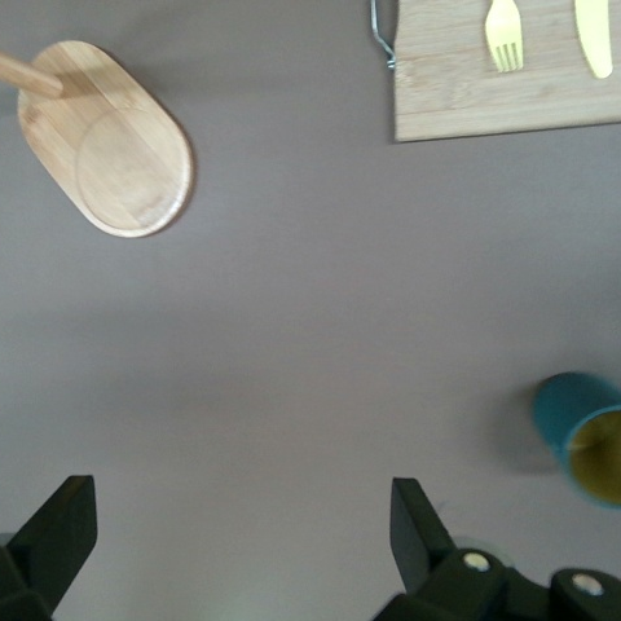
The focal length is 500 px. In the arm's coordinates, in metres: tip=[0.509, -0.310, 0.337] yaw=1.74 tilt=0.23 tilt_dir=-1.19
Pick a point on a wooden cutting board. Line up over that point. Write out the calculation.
Wooden cutting board: at (449, 91)
Spot straight below the gripper: (341, 332)
Gap right in the picture ≈ 0.093 m
Gap up in the picture ≈ 0.212 m
Picture right, in the arm's axes = (cos(yaw), sin(yaw)) = (cos(1.74), sin(1.74)) = (-0.168, 0.986)
Picture up, in the arm's axes = (-sin(yaw), cos(yaw)) = (-0.986, -0.168)
Move = gap right × picture right + gap up × picture up = 0.093 × (-0.168, 0.986) + 0.212 × (-0.986, -0.168) = (-0.225, 0.056) m
Target = tip + move = (0.509, -0.310) + (-0.225, 0.056) = (0.284, -0.254) m
Length of the move = √((-0.225)² + 0.056²) = 0.232 m
Lined up already (within 0.02 m)? 0.232 ≥ 0.02, so no
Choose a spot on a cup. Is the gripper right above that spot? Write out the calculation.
Cup: at (620, 446)
Spot straight below the gripper: (341, 332)
Gap right in the picture ≈ 0.241 m
Gap up in the picture ≈ -0.091 m
Picture right, in the arm's axes = (cos(yaw), sin(yaw)) = (cos(1.74), sin(1.74)) = (-0.168, 0.986)
Picture up, in the arm's axes = (-sin(yaw), cos(yaw)) = (-0.986, -0.168)
Move = gap right × picture right + gap up × picture up = 0.241 × (-0.168, 0.986) + (-0.091) × (-0.986, -0.168) = (0.049, 0.253) m
Target = tip + move = (0.509, -0.310) + (0.049, 0.253) = (0.558, -0.057) m
Length of the move = √(0.049² + 0.253²) = 0.258 m
Lined up (within 0.02 m)? 0.258 ≥ 0.02, so no
